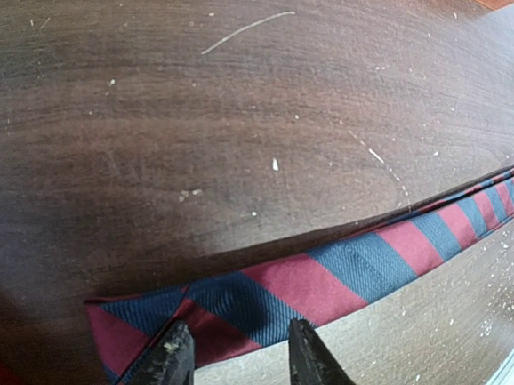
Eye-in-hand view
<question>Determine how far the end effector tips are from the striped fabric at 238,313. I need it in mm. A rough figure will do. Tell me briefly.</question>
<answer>Close to 16 millimeters.</answer>
